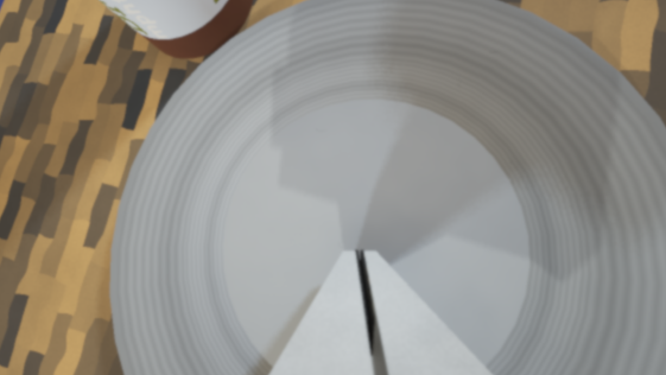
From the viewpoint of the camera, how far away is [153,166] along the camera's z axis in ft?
0.41

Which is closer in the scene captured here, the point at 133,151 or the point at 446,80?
the point at 446,80

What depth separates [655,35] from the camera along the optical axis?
107 mm

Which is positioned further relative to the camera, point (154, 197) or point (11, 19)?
point (11, 19)

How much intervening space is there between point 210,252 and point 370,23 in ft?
0.38

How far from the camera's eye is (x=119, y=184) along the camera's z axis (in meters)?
0.14

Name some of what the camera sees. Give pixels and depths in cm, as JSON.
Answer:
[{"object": "plate", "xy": [425, 180], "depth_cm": 11.0}]

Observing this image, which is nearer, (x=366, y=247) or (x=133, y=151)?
(x=366, y=247)

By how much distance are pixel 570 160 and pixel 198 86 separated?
148 mm

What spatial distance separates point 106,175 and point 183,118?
0.190 ft

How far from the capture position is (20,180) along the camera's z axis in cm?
15.7

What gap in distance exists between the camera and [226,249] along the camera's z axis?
12.2cm

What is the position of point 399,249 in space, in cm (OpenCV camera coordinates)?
(2.6, 2.4, 10.8)

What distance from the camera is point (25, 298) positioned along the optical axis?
0.14 m

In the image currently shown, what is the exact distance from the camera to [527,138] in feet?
0.33

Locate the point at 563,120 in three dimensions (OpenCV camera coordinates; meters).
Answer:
(0.080, -0.023, 0.098)

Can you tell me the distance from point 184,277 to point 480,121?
0.13 meters

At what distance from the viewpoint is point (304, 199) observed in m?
0.12
